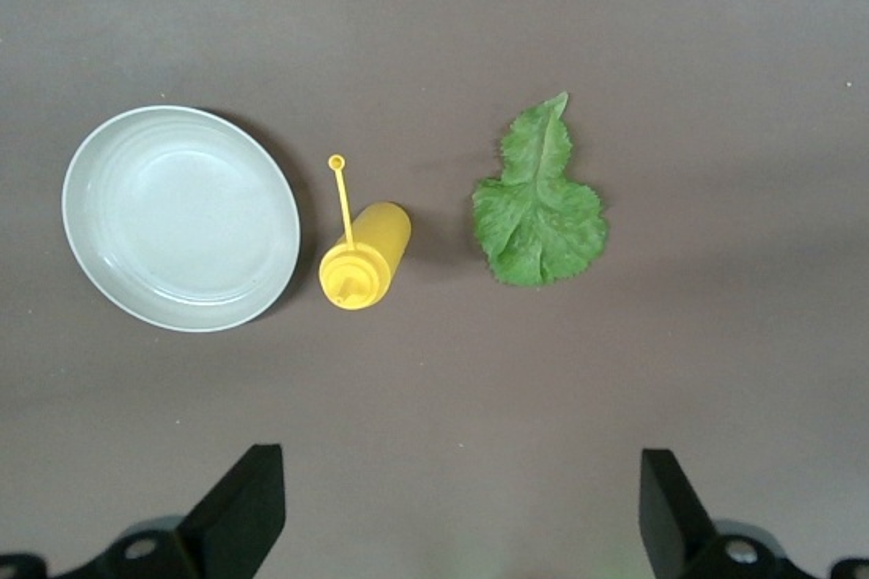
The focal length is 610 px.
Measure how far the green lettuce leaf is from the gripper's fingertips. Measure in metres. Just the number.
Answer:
0.37
